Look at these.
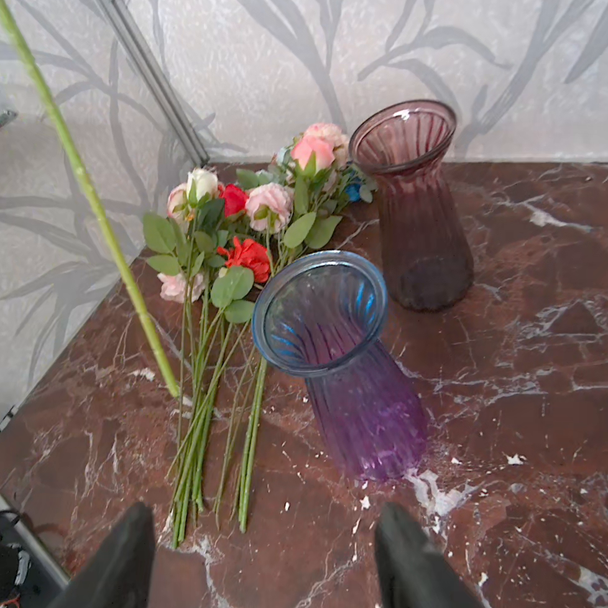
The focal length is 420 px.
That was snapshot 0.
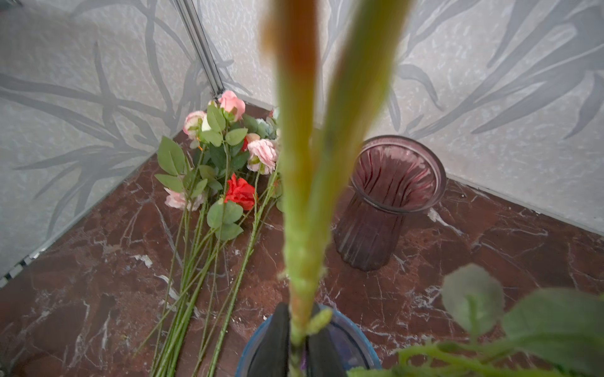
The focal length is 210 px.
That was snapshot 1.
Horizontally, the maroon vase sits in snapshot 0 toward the right.
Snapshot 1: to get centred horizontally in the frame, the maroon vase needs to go left.
